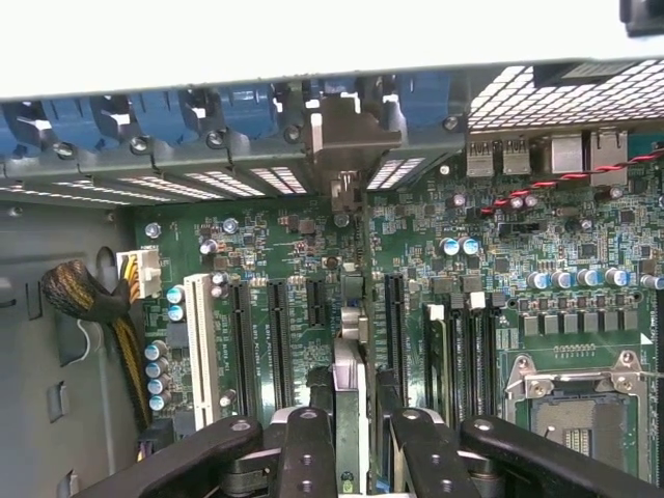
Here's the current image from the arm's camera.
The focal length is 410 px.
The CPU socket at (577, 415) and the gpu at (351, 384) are 154 millimetres apart.
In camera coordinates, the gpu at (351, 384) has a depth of 139 millimetres.
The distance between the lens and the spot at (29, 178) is 113 millimetres.
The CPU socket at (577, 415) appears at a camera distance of 217 millimetres.
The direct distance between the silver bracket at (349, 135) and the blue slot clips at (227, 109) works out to 30 millimetres.
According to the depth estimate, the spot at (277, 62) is 65 millimetres from the camera.
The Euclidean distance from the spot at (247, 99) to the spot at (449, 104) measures 50 millimetres.
